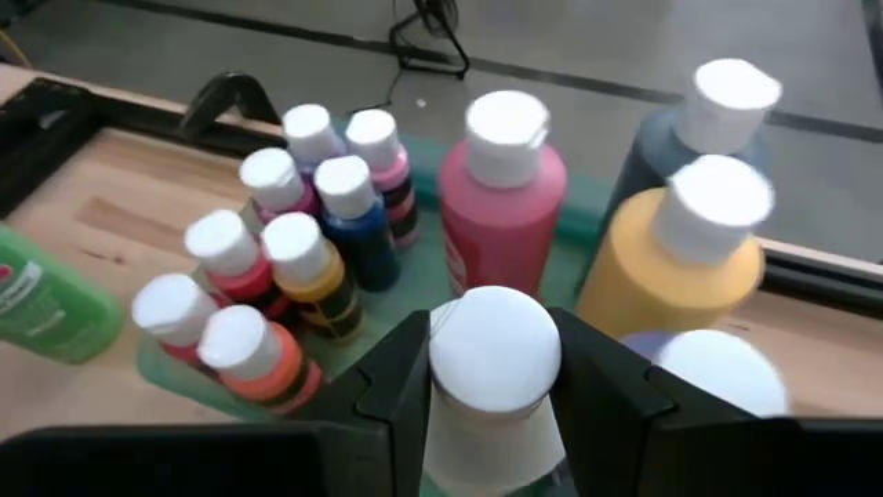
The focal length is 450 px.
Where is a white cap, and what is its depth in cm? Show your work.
Pixel: (734, 94)
Opposite edges: (693, 88), (755, 128)
Size in the image = sqrt((755 - 693)^2 + (128 - 88)^2) = 74 px
True size: about 2.6 cm
Distance = focal length * true size / size in the image = 450 * 2.6 / 74 = 15.8 cm
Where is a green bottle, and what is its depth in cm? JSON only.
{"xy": [60, 312], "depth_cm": 25.1}
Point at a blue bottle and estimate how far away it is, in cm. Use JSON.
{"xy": [353, 213], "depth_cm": 23.0}
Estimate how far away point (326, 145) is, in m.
0.246
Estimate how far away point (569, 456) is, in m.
0.087
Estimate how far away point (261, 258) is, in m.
0.222
